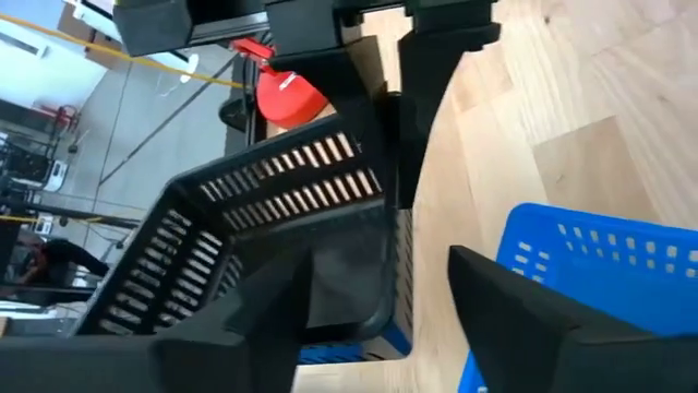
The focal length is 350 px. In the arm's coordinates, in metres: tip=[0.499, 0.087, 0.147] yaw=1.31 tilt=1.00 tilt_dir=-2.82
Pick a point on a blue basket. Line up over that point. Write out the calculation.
Blue basket: at (616, 262)
Going straight down, the gripper lands at: (531, 310)
Error right in the image ≈ 0.050 m
Error up in the image ≈ 0.018 m
Image right, in the arm's axes = (cos(yaw), sin(yaw)) = (cos(1.31), sin(1.31)) = (0.258, 0.966)
Image up, in the arm's axes = (-sin(yaw), cos(yaw)) = (-0.966, 0.258)
Move = error right × image right + error up × image up = 0.050 × (0.258, 0.966) + 0.018 × (-0.966, 0.258) = (-0.004, 0.053) m
Goal = tip + move = (0.499, 0.087) + (-0.004, 0.053) = (0.495, 0.140) m
Distance to move = √((-0.004)² + 0.053²) = 0.053 m
Lined up to begin with (within 0.02 m)? 0.053 ≥ 0.02, so no
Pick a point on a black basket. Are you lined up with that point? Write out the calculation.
Black basket: at (285, 197)
Going straight down, the gripper lands at: (531, 310)
Error right in the image ≈ -0.096 m
Error up in the image ≈ 0.064 m
Image right, in the arm's axes = (cos(yaw), sin(yaw)) = (cos(1.31), sin(1.31)) = (0.258, 0.966)
Image up, in the arm's axes = (-sin(yaw), cos(yaw)) = (-0.966, 0.258)
Move = error right × image right + error up × image up = -0.096 × (0.258, 0.966) + 0.064 × (-0.966, 0.258) = (-0.087, -0.076) m
Goal = tip + move = (0.499, 0.087) + (-0.087, -0.076) = (0.412, 0.011) m
Distance to move = √((-0.087)² + (-0.076)²) = 0.116 m
Lined up (within 0.02 m)? 0.116 ≥ 0.02, so no
